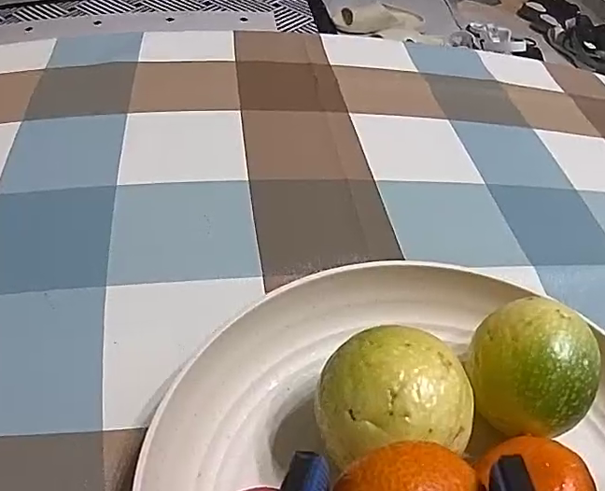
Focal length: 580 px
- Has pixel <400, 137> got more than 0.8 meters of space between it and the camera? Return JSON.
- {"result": false}
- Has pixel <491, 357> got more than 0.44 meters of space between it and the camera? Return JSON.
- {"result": false}
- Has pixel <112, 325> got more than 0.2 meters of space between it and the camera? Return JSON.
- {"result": true}
